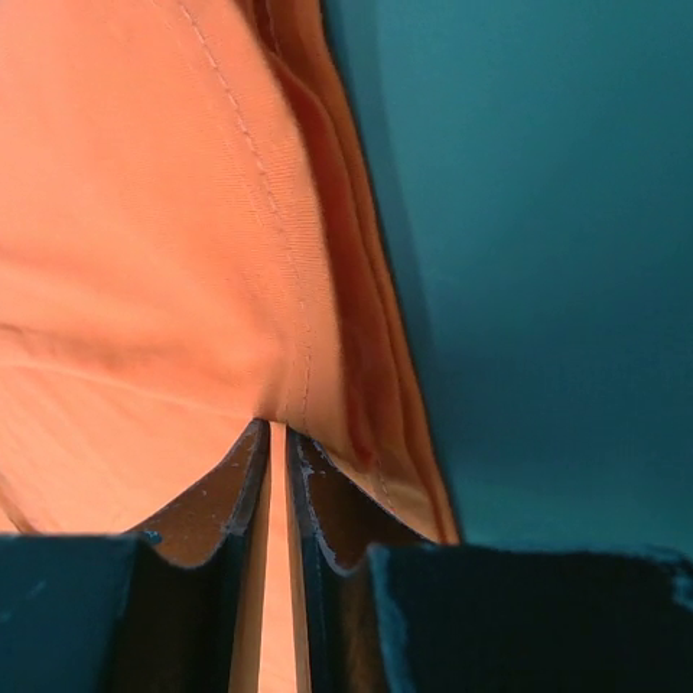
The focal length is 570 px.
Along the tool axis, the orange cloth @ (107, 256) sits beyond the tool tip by 6.0 cm.
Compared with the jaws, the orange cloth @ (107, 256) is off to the left.
